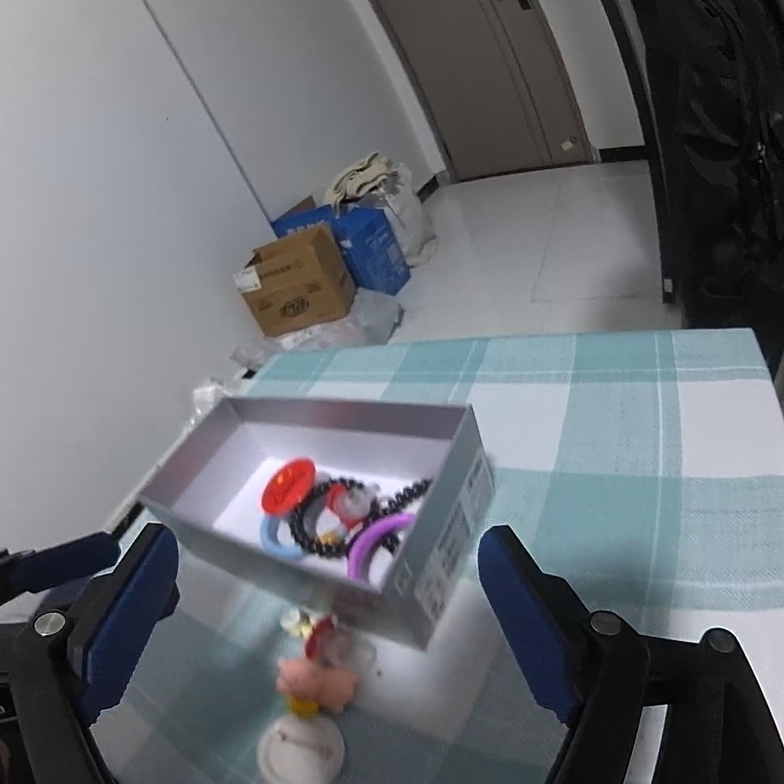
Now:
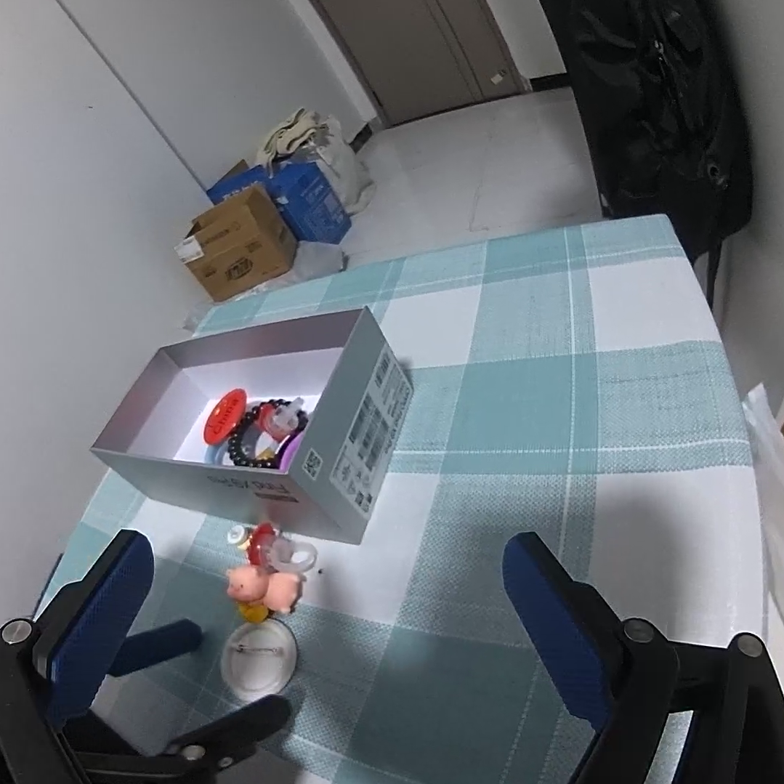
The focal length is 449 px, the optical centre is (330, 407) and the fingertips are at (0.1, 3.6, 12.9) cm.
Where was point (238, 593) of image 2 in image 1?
[290, 686]
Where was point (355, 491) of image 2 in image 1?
[432, 600]
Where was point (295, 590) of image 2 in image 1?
[351, 690]
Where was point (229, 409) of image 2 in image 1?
[294, 480]
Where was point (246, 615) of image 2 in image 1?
[295, 708]
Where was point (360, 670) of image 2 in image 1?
[412, 781]
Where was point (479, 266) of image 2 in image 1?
[567, 362]
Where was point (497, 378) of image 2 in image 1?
[583, 493]
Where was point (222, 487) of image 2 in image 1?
[289, 572]
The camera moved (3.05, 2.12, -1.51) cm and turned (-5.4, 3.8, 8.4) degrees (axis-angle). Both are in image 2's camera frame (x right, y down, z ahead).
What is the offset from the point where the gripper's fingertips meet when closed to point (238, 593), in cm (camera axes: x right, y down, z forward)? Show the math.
Match in image 1: (290, 686)
Lens distortion: too large to triangulate
Depth ≈ 18.9 cm
Right of the camera ≈ -4.2 cm
Down from the camera ≈ 8.5 cm
Offset = (right, down, depth) - fingertips = (-4.2, 8.5, 18.9) - (0.1, 3.6, 12.9) = (-4.3, 4.9, 6.0) cm
If I closed now, would that point be between the fingertips? no
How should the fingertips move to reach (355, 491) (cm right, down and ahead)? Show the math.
Match in image 1: (432, 600)
Lens distortion: too large to triangulate
Depth ≈ 19.8 cm
Right of the camera = (x - centre x) * depth / focal length = (355 - 330) * 19.8 / 449 = 1.1 cm
Down from the camera = (y - centre y) * depth / focal length = (491 - 407) * 19.8 / 449 = 3.7 cm
Offset = (right, down, depth) - fingertips = (1.1, 3.7, 19.8) - (0.1, 3.6, 12.9) = (1.0, 0.1, 6.9) cm
If I closed now, would that point be between the fingertips? no
